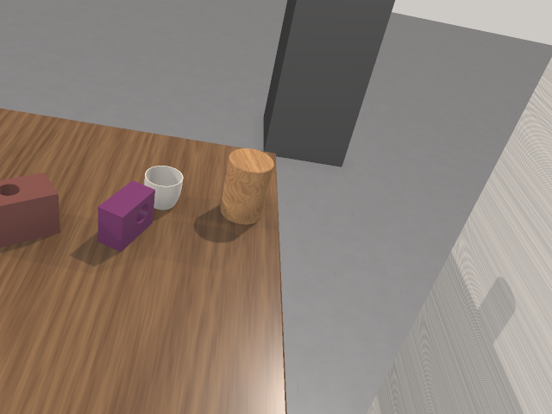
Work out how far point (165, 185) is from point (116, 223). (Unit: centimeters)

About 12.6 centimeters.

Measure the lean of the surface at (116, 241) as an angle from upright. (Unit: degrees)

About 0°.

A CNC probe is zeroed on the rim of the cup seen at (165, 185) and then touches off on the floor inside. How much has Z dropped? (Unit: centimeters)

About 3.7 centimeters.

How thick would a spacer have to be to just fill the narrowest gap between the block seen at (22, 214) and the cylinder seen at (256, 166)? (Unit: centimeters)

About 19.1 centimeters.

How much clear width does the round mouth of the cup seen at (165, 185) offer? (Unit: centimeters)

About 4.4 centimeters.

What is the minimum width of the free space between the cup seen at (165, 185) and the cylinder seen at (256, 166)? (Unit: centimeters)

About 5.1 centimeters.

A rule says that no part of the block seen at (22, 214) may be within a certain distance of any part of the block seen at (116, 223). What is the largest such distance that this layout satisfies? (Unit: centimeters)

About 4.3 centimeters.

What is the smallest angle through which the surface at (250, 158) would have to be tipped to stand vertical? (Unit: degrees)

About 90°.

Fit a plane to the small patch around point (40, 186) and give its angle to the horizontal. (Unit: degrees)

About 0°.

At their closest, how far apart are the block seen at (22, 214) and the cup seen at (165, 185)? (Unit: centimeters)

About 10.6 centimeters.

